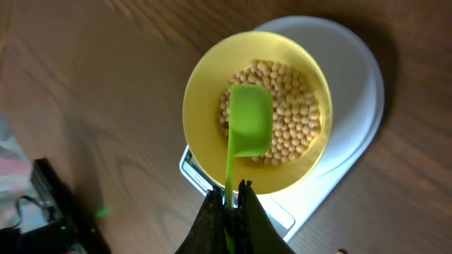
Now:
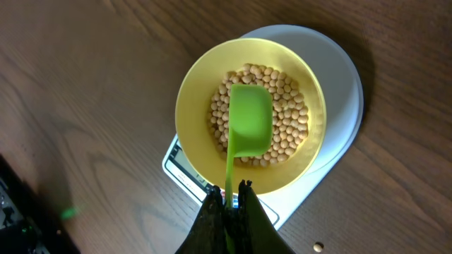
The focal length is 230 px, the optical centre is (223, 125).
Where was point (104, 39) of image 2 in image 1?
[126, 48]
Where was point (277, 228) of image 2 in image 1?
[293, 231]
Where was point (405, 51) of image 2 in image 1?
[436, 33]
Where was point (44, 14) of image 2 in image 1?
[77, 31]
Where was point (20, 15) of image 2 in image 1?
[60, 34]
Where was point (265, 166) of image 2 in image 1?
[276, 164]
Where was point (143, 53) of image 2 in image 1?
[160, 59]
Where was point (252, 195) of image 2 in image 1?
on the gripper
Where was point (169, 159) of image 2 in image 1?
[185, 160]
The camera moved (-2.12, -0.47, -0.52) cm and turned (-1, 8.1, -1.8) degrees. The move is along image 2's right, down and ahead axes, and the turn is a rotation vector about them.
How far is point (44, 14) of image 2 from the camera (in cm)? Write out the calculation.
Match in image 1: (77, 31)
Lens distortion: small
Corrected for the turn = (77, 31) rotated by (1, -8.1, 1.8) degrees = (29, 10)
Parallax in x = 29 - 44 = -15 px
Pixels from centre = 29 - 223 = -194 px
Depth = (focal length * move right - pixels from centre * move ahead) / parallax = (230 * (-2.12) - (-194) * (-0.52)) / (-15) = (-487.6 - 100.88) / (-15) = -588.48 / (-15) = 39.2 cm
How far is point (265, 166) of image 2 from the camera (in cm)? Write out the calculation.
Match in image 1: (276, 164)
Lens distortion: small
Corrected for the turn = (276, 164) rotated by (1, -8.1, 1.8) degrees = (241, 160)
Parallax in x = 241 - 265 = -24 px
Pixels from centre = 241 - 223 = 18 px
Depth = (focal length * move right - pixels from centre * move ahead) / parallax = (230 * (-2.12) - 18 * (-0.52)) / (-24) = (-487.6 - (-9.36)) / (-24) = -478.24 / (-24) = 19.9 cm
